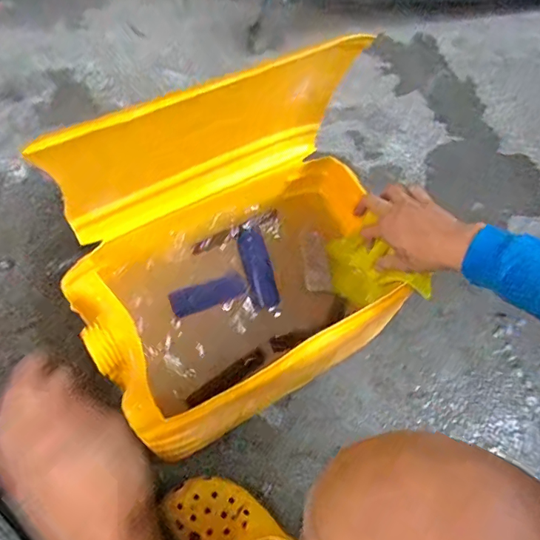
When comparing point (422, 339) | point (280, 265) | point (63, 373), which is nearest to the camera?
point (63, 373)

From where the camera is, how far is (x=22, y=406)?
1.042 feet

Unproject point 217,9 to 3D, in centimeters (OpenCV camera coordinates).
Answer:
(-12.4, -61.9, 111.6)

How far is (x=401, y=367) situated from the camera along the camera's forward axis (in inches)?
30.14

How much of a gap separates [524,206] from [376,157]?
12.40 inches

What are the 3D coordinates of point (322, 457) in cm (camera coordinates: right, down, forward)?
(7.7, 27.4, 68.6)

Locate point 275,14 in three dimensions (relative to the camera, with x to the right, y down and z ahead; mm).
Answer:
(12, -545, 999)

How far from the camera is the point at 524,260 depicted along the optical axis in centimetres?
44.4

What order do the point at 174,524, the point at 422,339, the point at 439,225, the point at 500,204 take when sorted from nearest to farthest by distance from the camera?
the point at 439,225 → the point at 174,524 → the point at 422,339 → the point at 500,204

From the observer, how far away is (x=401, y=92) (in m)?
1.060

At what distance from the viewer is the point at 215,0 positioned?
1.119m

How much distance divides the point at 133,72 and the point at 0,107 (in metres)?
0.285

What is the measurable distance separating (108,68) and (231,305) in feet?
2.273

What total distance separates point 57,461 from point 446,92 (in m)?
1.125

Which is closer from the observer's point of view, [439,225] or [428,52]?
[439,225]

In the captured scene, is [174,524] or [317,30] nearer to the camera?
[174,524]

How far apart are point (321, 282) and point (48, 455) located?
1.467 feet

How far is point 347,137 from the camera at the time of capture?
0.978 meters

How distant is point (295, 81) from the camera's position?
1.876ft

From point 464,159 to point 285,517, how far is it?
2.506ft

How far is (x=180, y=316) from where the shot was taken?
60.7cm

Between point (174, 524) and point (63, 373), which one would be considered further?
point (174, 524)

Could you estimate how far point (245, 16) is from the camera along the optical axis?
1.063 meters
